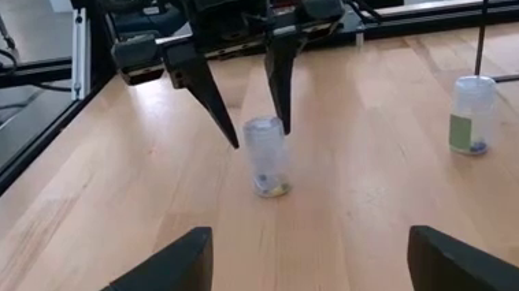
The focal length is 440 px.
If the camera swivels sideways, in which direction, right or left, is the white bottle at <475, 88> lost before it is ever centred?
left

If a spotlight crossed the photo starting at the left edge, would it light the white bottle at <475, 88> before or after lighting the centre?
after

